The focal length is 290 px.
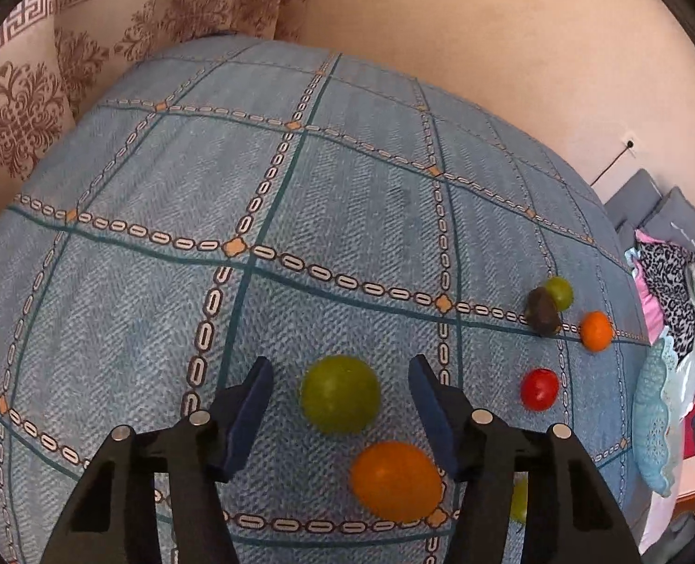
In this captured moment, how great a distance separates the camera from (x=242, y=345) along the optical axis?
0.122 meters

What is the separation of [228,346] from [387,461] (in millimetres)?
85

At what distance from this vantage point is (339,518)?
0.099m

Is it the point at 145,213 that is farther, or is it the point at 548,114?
the point at 548,114

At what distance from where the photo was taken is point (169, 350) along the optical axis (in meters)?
0.110

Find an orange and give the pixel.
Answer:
(595, 330)

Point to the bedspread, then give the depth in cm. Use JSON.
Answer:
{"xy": [344, 212], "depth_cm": 17.7}

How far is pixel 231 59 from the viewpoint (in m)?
0.247

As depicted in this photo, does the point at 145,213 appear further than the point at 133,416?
Yes

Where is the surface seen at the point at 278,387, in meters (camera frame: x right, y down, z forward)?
(-0.031, 0.048, 0.120)

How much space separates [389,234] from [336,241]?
0.126 feet

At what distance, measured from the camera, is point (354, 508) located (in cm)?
10.3

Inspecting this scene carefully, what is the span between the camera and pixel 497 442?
6.1 cm

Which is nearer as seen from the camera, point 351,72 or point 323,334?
point 323,334

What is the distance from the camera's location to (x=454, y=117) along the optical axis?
316mm

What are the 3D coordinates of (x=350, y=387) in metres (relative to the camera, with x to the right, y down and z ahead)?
(0.001, 0.040, 0.102)

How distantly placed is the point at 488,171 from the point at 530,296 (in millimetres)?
158

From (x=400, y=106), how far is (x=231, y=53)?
0.231 metres

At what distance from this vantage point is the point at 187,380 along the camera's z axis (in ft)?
0.350
